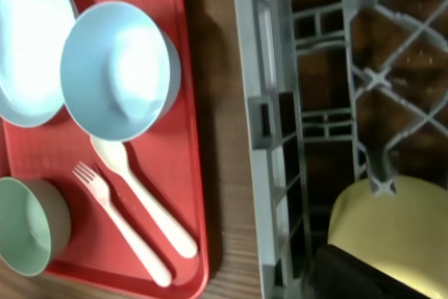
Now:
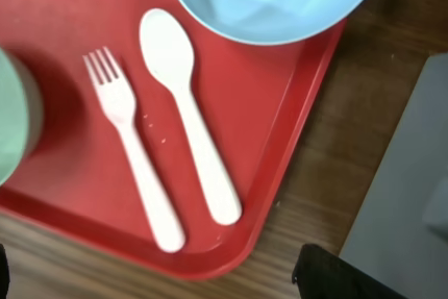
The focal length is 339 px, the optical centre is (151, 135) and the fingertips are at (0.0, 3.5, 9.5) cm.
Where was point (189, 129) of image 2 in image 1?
[139, 196]
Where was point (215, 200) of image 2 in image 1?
[176, 241]
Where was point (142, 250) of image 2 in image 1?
[149, 289]
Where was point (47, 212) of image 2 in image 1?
[91, 274]
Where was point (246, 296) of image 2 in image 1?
out of view
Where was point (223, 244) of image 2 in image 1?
[196, 272]
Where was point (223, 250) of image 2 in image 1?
[197, 277]
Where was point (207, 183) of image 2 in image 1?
[167, 231]
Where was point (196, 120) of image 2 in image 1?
[140, 189]
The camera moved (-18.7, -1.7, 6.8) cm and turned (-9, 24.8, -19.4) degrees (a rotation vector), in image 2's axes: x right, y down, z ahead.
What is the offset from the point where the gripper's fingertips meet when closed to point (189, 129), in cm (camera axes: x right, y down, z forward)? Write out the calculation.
Match in image 1: (139, 196)
Lens distortion: small
Without the rotation = (139, 196) rotated by (9, -24.8, 19.4) degrees = (-30, 111)
Disparity in x = -30 - 189 = -219 px
Pixels from centre = -30 - 151 = -181 px
Depth = (focal length * move right - pixels from centre * move ahead) / disparity = (339 * (-18.7) - (-181) * 6.8) / (-219) = (-6339.3 - (-1230.8)) / (-219) = -5108.5 / (-219) = 23.3 cm
Right of the camera = (x - centre x) * depth / focal length = (189 - 151) * 23.3 / 339 = 2.6 cm
Down from the camera = (y - centre y) * depth / focal length = (129 - 135) * 23.3 / 339 = -0.4 cm
From the fingertips = (right, down, depth) - fingertips = (2.6, -0.4, 23.3) - (0.0, 3.5, 9.5) = (2.6, -3.9, 13.8) cm
Between the fingers? no
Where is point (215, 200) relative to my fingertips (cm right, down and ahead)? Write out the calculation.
Match in image 1: (176, 241)
Lens distortion: small
Without the rotation = (176, 241) rotated by (9, -24.8, 19.4) degrees = (-2, 168)
Disparity in x = -2 - 215 = -217 px
Pixels from centre = -2 - 151 = -153 px
Depth = (focal length * move right - pixels from centre * move ahead) / disparity = (339 * (-18.7) - (-153) * 6.8) / (-217) = (-6339.3 - (-1040.4)) / (-217) = -5298.9 / (-217) = 24.4 cm
Right of the camera = (x - centre x) * depth / focal length = (215 - 151) * 24.4 / 339 = 4.6 cm
Down from the camera = (y - centre y) * depth / focal length = (200 - 135) * 24.4 / 339 = 4.7 cm
From the fingertips = (right, down, depth) - fingertips = (4.6, 4.7, 24.4) - (0.0, 3.5, 9.5) = (4.6, 1.2, 14.9) cm
Between the fingers? no
